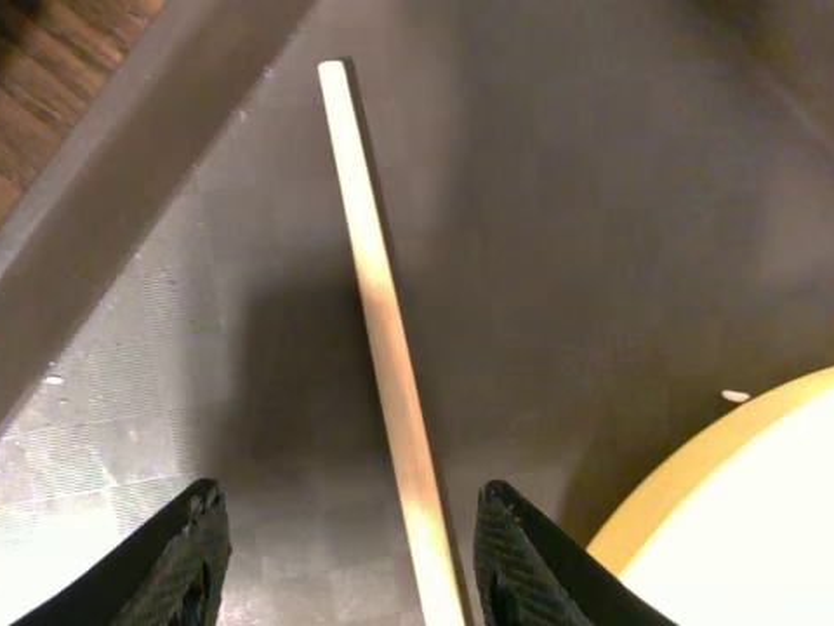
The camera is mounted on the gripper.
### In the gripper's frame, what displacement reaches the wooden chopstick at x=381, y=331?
Right by 0.008 metres, then up by 0.023 metres, then forward by 0.023 metres

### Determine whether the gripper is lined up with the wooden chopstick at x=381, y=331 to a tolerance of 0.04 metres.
Yes

